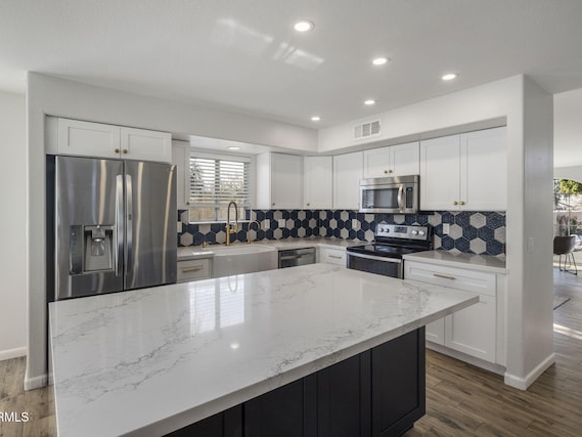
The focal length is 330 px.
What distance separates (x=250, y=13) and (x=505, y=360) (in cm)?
311

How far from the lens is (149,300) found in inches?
65.6

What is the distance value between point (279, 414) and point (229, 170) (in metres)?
3.47

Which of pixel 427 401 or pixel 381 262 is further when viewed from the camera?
pixel 381 262

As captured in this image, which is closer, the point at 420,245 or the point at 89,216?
the point at 89,216

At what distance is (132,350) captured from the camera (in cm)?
109

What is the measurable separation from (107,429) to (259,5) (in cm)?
183

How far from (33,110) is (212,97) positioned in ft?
4.55

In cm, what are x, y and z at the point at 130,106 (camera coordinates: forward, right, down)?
(289, -142, -98)

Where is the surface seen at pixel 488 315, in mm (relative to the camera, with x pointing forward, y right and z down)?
(2827, 1645, 811)

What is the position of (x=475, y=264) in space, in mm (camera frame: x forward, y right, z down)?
(2891, 1571, 393)

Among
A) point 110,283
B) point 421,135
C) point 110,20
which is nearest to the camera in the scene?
point 110,20

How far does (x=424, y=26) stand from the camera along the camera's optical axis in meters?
1.89

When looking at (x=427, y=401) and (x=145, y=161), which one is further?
(x=145, y=161)

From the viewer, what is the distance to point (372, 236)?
4512mm

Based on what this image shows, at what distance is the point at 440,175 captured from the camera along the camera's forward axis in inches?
135

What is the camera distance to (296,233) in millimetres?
5039

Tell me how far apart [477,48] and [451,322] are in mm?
2249

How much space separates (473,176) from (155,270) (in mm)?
3050

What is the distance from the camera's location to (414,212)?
3623 mm

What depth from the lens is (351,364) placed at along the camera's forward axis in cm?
150

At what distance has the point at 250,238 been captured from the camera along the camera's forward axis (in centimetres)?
445

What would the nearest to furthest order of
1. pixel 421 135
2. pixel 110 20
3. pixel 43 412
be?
pixel 110 20
pixel 43 412
pixel 421 135
